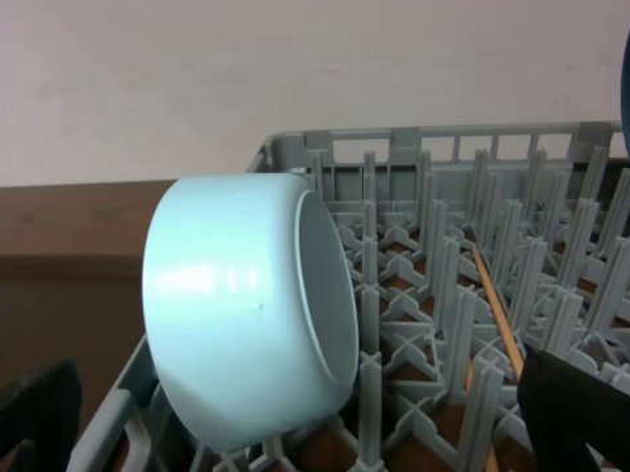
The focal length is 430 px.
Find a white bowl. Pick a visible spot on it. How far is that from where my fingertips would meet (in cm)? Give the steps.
Where the fingertips would meet: pixel (302, 390), depth ≈ 9.5 cm
White bowl: pixel (250, 312), depth ≈ 13.4 cm
Forward = object depth - fingertip depth = 13.4 - 9.5 = 3.9 cm
Right of the fingertips ≈ -1.6 cm
Down from the fingertips ≈ -1.0 cm
Distance = √(forward² + right² + down²) = √(3.9² + (-1.6)² + (-1.0)²) = 4.3 cm
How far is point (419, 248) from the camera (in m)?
0.412
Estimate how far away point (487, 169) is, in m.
0.448
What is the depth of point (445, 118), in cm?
56.6
